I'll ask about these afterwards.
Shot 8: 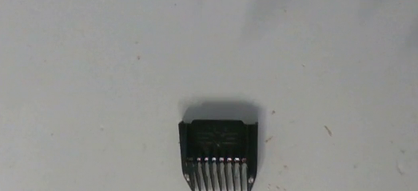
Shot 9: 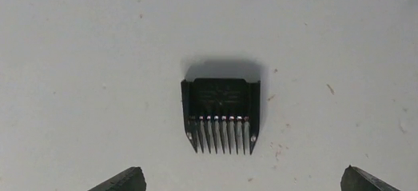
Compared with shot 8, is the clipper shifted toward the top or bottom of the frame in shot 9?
top
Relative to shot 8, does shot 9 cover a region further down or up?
down
